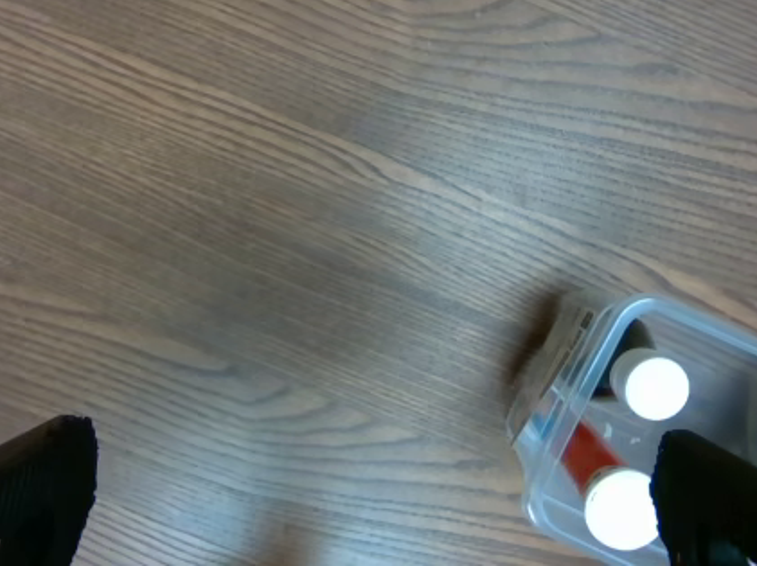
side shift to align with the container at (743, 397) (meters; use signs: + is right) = 0.233
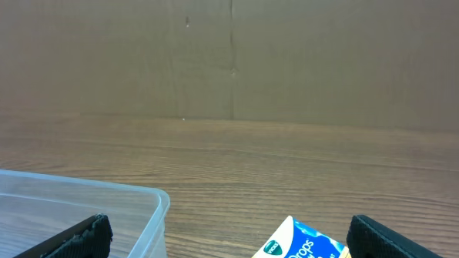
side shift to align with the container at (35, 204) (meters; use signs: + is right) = -0.223
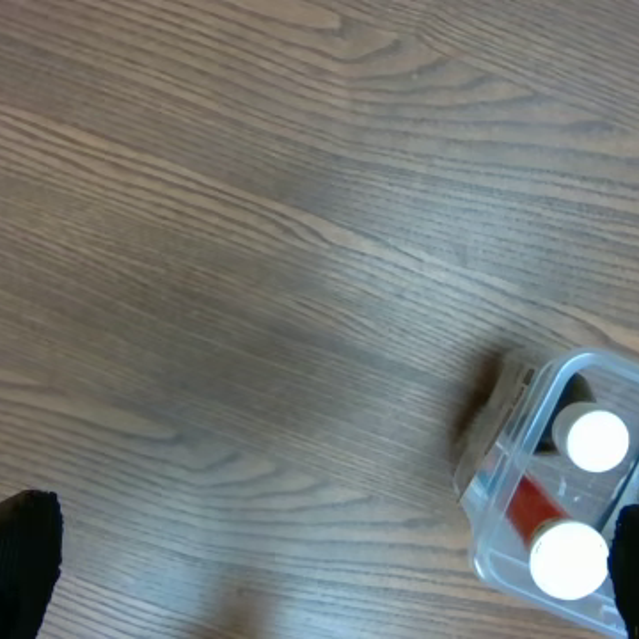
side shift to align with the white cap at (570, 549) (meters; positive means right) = 0.101
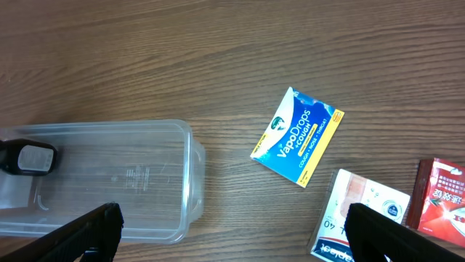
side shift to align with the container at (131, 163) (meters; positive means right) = -0.159
